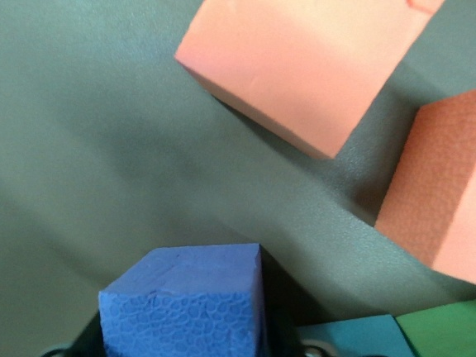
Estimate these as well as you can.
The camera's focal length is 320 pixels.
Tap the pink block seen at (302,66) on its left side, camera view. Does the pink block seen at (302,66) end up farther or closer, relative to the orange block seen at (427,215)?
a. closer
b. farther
a
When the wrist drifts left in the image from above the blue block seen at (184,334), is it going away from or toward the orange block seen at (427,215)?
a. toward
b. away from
b
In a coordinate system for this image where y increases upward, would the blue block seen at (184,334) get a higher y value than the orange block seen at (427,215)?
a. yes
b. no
b
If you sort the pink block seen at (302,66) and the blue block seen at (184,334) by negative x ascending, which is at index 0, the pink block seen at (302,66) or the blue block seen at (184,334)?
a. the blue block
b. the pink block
b
